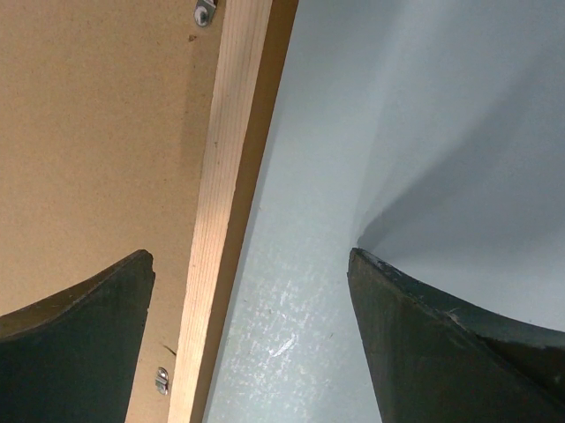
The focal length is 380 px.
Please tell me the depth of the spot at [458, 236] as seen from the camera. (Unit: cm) ~13.6 centimeters
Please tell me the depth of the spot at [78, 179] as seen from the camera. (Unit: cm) ~18.6 centimeters
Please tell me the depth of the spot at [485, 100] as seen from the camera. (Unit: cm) ~11.6 centimeters
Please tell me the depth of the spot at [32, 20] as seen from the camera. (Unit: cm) ~15.6 centimeters
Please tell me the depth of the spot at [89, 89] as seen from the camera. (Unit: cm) ~16.0 centimeters
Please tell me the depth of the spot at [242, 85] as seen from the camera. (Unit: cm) ~12.4 centimeters
